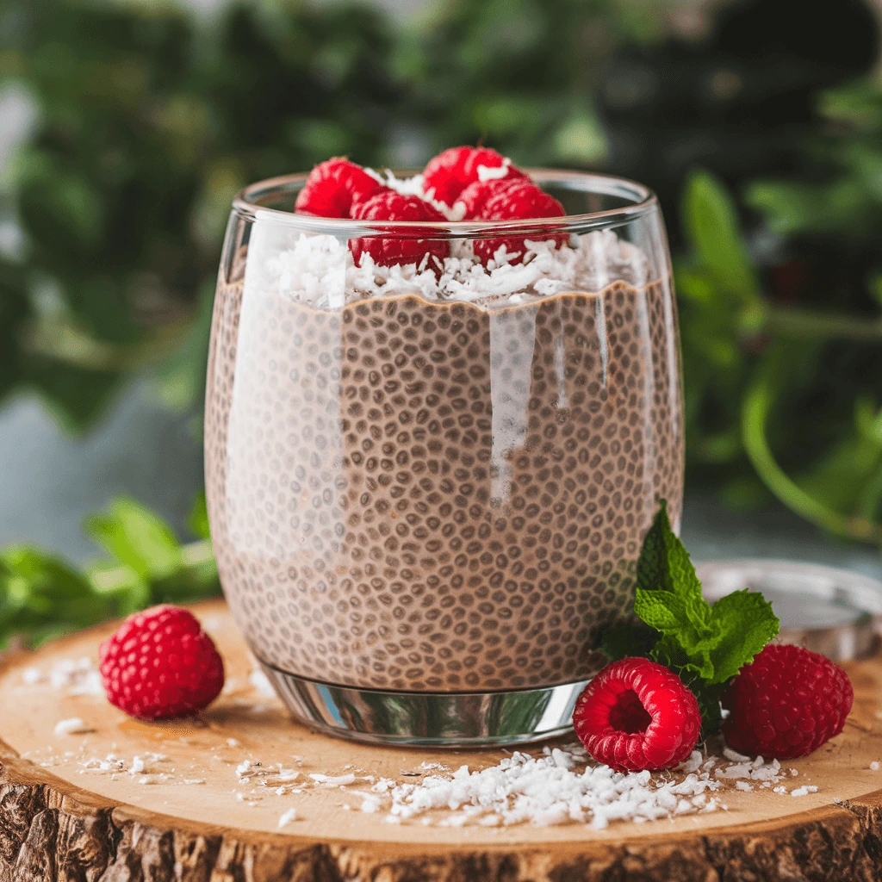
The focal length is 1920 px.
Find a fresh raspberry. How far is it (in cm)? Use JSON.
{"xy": [636, 717], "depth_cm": 32.7}
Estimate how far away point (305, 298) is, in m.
0.323
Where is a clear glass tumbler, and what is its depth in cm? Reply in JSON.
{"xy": [439, 456], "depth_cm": 32.0}
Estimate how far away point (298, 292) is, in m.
0.324
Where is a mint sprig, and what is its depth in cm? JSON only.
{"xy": [689, 623], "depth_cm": 32.5}
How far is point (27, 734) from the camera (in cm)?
34.4
